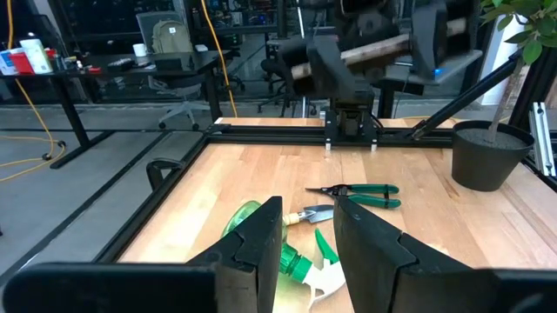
In image terms, is the wooden-handled trowel near (318, 213) left of the end effector? Return JSON.
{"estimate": false}

The wooden-handled trowel near (318, 213): how far in front of the fingers, along the direction the hand points in millimetres? Return JSON.
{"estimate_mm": 319}

Give the vertical distance between the gripper's pointing direction and the wooden-handled trowel near (318, 213) in the hand-mounted camera view. I need it in millimetres. Return JSON. Count up as positive.
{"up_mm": -192}

